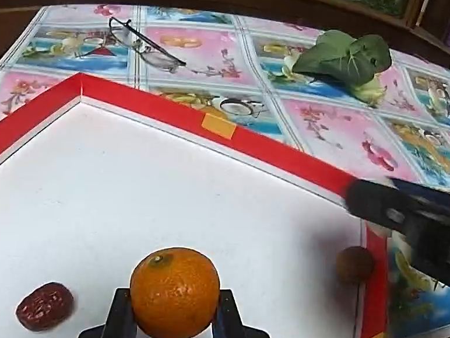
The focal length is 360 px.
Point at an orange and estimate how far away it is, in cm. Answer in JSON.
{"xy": [176, 284], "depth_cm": 10.2}
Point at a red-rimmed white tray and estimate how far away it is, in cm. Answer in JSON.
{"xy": [101, 173], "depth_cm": 22.6}
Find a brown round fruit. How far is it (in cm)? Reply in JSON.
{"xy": [354, 263], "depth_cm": 18.7}
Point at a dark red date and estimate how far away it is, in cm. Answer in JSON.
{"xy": [49, 302], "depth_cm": 14.5}
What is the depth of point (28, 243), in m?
0.180
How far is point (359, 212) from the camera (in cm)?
15.3
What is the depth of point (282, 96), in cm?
35.5
